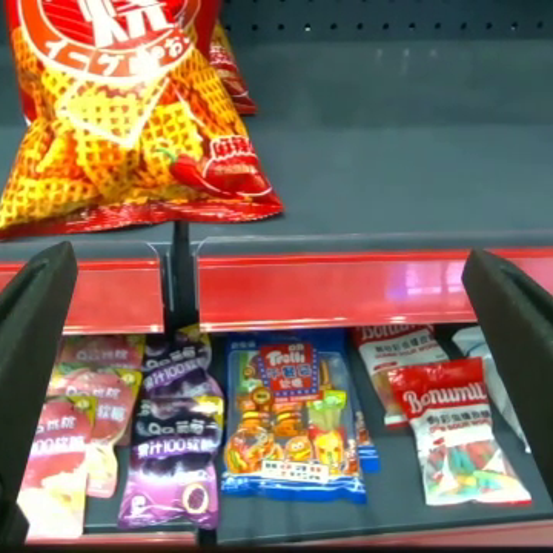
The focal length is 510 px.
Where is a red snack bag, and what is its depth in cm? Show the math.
Position in the image: (440, 389)
Edges: (436, 363), (478, 501)
Span in the image = √((478 − 436)² + (501 − 363)²) = 144 px
Physical span ≈ 17.1 cm
Depth = focal length × physical span / span in the image = 510 × 17.1 / 144 = 60.6 cm
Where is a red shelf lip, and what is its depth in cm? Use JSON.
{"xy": [309, 291], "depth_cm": 26.6}
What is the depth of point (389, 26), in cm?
46.3
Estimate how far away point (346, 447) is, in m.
0.601
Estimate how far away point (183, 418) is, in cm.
61.1
